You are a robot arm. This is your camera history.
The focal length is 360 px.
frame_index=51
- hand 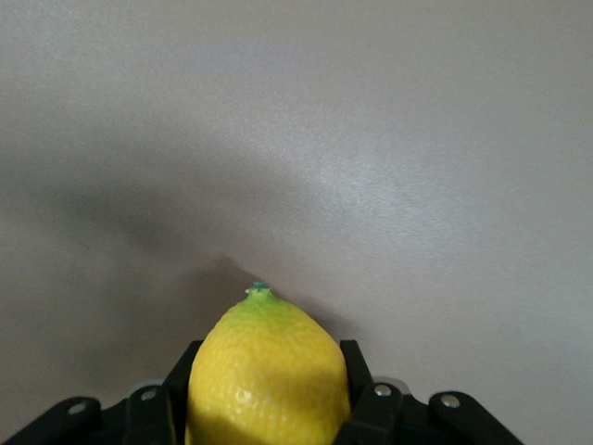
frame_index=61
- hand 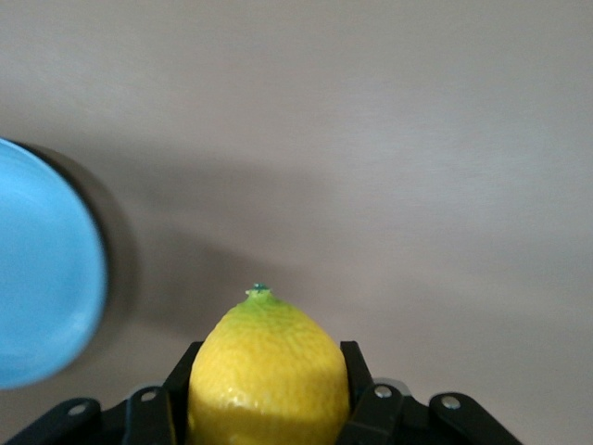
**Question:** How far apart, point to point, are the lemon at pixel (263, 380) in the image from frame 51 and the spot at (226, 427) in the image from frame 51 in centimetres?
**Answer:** 1.8 centimeters

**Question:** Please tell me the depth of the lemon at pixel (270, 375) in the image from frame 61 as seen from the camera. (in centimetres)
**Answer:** 10.6 centimeters

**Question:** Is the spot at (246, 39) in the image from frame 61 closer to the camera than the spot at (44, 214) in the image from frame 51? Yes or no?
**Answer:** No

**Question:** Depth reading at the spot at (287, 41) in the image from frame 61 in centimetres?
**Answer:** 26.2 centimeters

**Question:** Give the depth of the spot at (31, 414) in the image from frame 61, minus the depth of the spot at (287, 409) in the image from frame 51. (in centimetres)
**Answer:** 20.3 centimeters

